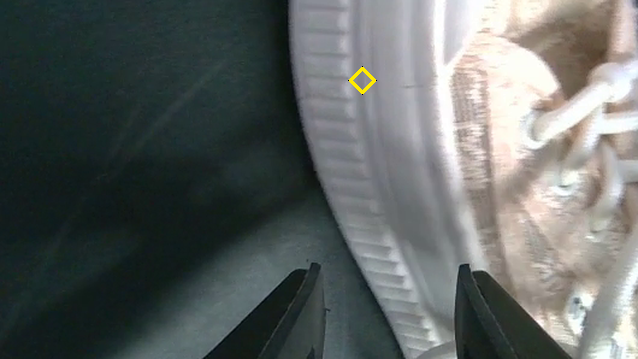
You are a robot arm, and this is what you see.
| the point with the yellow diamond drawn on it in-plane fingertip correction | Left 1 cm and up 4 cm. |
